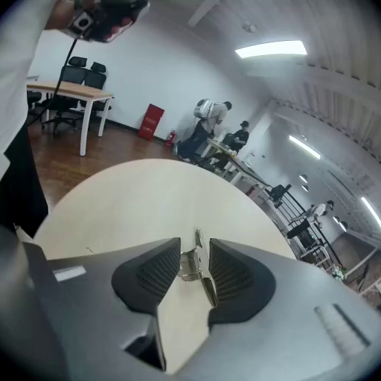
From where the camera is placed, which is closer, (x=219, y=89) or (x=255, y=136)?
(x=219, y=89)

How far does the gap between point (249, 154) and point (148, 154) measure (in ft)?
8.200

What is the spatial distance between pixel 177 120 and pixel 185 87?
0.646 meters

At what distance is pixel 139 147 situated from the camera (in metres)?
1.602

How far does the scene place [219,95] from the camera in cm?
176.9

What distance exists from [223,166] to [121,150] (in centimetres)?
197.8

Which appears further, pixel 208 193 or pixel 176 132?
pixel 176 132

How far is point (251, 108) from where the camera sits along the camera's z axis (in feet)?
6.616

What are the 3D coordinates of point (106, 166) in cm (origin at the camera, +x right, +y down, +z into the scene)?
(-88.7, -24.3, 101.3)

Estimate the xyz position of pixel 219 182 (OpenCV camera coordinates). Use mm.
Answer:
(132, -35, 493)

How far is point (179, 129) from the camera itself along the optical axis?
2.089 m

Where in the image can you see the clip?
(193, 264)

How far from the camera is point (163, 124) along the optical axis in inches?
77.05

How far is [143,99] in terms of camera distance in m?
1.576

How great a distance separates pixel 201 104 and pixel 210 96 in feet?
2.216

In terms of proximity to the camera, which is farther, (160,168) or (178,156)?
(178,156)

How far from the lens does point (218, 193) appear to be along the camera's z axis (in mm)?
420

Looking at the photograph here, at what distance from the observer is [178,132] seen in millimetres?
2126
